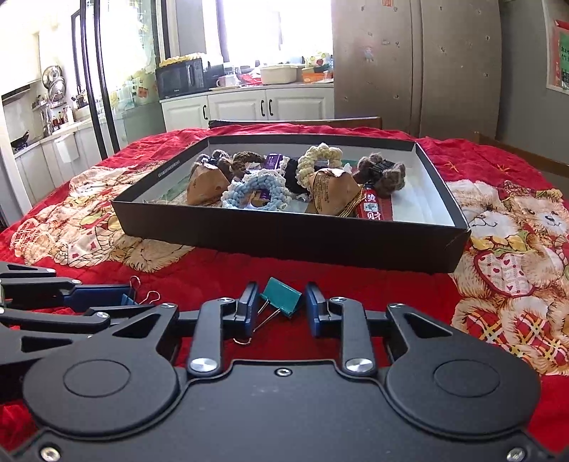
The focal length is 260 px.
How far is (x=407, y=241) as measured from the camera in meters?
0.167

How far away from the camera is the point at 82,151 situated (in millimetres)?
2074

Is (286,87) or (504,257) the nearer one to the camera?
(504,257)

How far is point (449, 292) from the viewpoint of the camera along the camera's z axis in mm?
158

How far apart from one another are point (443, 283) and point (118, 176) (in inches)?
19.71

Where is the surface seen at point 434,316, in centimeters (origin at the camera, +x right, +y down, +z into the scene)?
(9.8, 6.0, 14.4)

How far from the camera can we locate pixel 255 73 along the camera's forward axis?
5.838 ft

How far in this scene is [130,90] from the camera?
1.689m

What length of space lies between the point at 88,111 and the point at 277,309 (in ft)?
11.950

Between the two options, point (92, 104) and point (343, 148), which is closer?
point (343, 148)

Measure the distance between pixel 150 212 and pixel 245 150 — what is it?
8.25 inches

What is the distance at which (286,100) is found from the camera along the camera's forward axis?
1.604 metres

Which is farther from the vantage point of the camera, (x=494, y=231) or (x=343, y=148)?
(x=343, y=148)

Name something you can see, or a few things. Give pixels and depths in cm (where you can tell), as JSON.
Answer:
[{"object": "pale blue crocheted ring", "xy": [254, 194]}, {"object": "red wrapped snack bar", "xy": [372, 208], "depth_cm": 22.4}, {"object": "tilted teal metal binder clip", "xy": [282, 297], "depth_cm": 14.8}, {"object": "cream crocheted ring", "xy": [318, 160]}, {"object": "shallow black cardboard box", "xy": [285, 242], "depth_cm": 19.5}]

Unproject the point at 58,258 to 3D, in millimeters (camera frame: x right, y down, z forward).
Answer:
(-252, 39, 217)

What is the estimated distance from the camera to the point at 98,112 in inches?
55.50

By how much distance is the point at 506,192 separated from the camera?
0.875 feet

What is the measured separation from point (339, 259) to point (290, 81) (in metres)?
1.780
